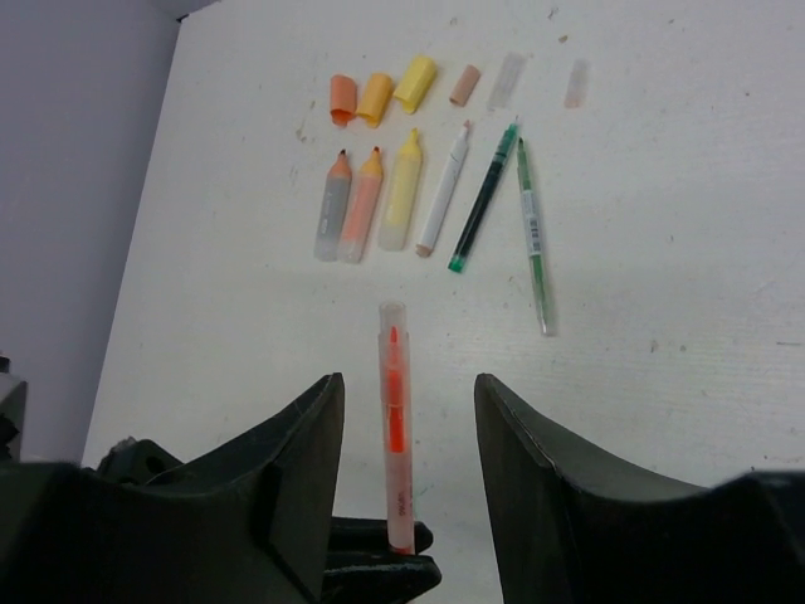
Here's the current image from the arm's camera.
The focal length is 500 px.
Exchanging the cap @ [372, 103] with the thin green pen @ [523, 175], does the thin green pen @ [523, 175] travel toward the image's left or right side?
=> left
Would moving the thin green pen @ [523, 175] a bit to the left, as the camera sees it, bring it sideways closer to the cap @ [372, 103]?
=> yes
